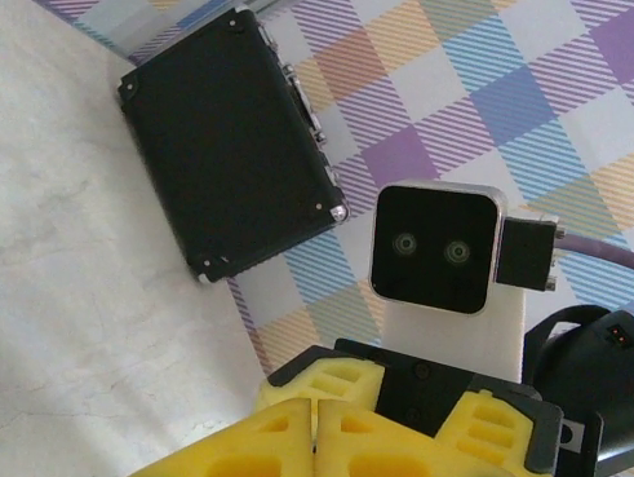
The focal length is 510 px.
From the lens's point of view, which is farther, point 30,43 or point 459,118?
point 459,118

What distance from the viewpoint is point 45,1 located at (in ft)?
2.12

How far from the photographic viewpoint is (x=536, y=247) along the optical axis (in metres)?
0.16

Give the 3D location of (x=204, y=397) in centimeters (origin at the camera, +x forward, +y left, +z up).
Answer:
(55.1, 12.3, -17.3)

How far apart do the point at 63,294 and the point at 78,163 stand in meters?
0.17

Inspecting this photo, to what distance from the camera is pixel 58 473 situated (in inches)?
13.48

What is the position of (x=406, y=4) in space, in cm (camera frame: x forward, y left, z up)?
(76.6, -13.5, 35.5)

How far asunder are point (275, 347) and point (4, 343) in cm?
47.3

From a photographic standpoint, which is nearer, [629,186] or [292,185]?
[292,185]

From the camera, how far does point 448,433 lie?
0.12m

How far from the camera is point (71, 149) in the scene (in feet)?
1.74

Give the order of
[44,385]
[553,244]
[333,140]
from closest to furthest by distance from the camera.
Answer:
1. [553,244]
2. [44,385]
3. [333,140]

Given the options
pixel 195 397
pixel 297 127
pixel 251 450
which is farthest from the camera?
pixel 297 127

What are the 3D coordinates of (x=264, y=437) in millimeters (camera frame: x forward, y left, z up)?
(75, 8, -29)

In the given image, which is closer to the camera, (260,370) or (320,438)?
(320,438)

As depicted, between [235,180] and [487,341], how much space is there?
0.49 metres

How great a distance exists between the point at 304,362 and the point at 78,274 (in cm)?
36.4

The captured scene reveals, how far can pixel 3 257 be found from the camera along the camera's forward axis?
38.2 cm

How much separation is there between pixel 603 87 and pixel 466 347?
66.3cm

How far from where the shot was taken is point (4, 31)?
0.51 metres

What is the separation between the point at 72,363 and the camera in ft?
1.31

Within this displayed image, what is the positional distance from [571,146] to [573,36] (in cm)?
15.5

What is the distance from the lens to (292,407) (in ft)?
0.28
